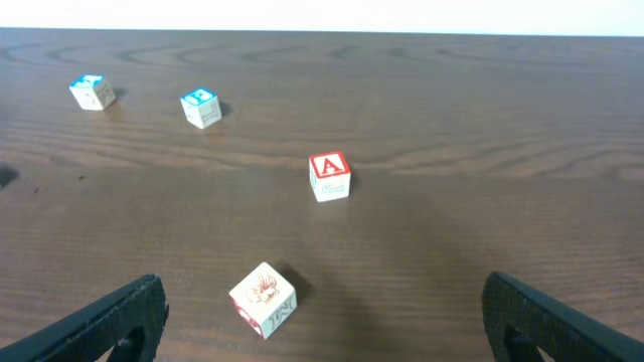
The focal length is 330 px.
If a cursor that belongs on the block near x=263, y=296 sat on the cube near x=91, y=88 instead, which way would it be off, left or right? left
Looking at this photo, which side of the cube near x=91, y=88 holds the block near x=263, y=296, left or right? right
